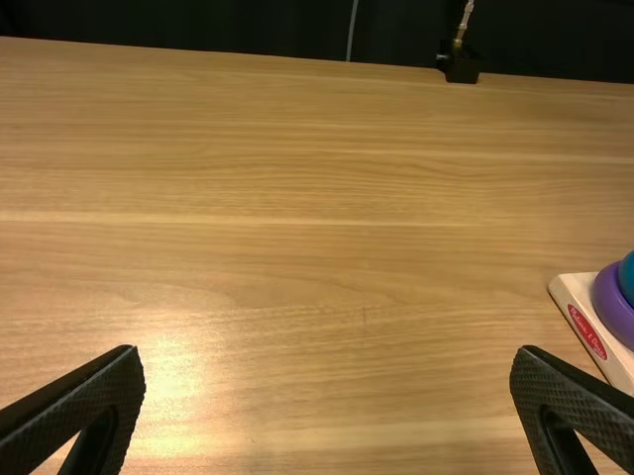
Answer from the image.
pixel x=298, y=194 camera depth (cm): 34
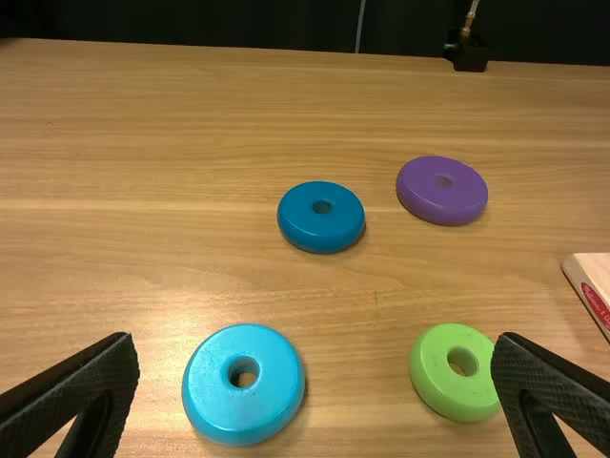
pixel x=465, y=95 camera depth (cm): 48
